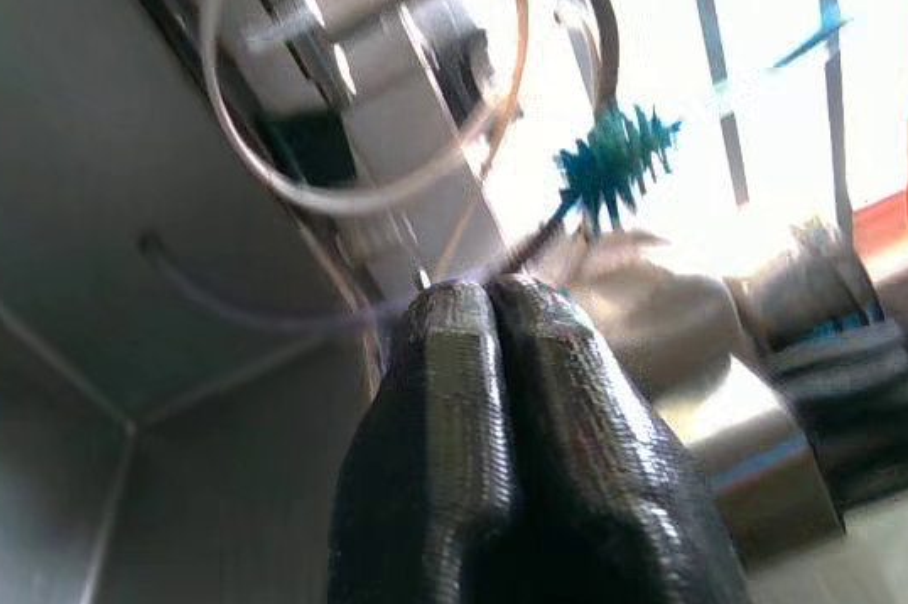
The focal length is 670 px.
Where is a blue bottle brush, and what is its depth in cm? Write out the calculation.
Pixel: (615, 159)
Endpoints: (571, 210), (656, 114)
Apparent span = √((656 − 571)² + (210 − 114)²) = 128 px
True span ≈ 7.7 cm
Distance = focal length × true span ÷ apparent span = 670 × 7.7 ÷ 128 = 40.3 cm
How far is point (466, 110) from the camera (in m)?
0.552
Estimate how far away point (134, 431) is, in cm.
55.9
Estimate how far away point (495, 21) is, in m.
0.511
